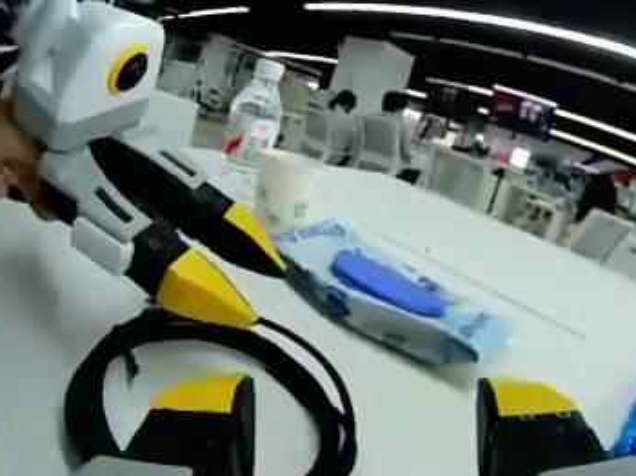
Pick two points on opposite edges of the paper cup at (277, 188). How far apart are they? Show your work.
Actual span ≈ 5.9 cm
Edges: (256, 187), (313, 191)
Apparent span = √((313 − 256)² + (191 − 187)²) = 57 px
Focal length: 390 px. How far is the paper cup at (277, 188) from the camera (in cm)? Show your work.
Depth = focal length × actual span / apparent span = 390 × 5.9 / 57 = 40.4 cm
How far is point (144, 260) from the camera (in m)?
0.159
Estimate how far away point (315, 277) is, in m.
0.303
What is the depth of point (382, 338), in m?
0.265
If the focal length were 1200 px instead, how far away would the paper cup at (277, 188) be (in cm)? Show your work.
Depth = focal length × actual span / apparent span = 1200 × 5.9 / 57 = 124.2 cm
